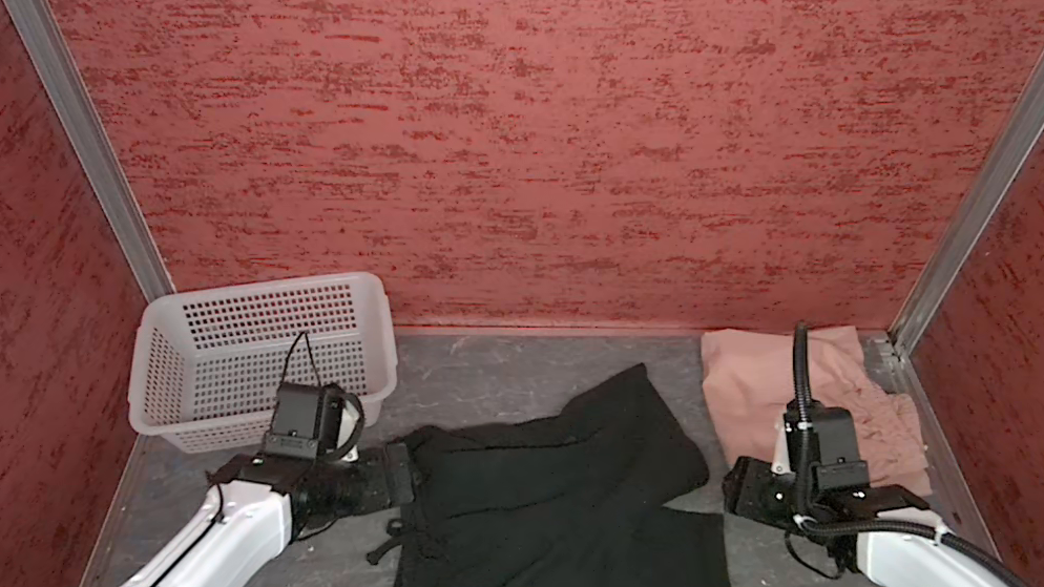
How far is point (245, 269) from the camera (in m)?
1.173
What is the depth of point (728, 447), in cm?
108.8
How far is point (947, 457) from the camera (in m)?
1.150
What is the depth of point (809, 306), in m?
1.235
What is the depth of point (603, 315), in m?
1.242
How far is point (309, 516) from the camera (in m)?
0.665
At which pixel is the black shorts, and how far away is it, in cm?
(558, 568), 95.2 cm
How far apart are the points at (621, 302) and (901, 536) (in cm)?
69.5
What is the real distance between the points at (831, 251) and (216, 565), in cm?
98.7
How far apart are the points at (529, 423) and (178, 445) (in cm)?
49.0
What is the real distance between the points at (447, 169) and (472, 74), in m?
0.142
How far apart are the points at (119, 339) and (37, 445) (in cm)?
24.9
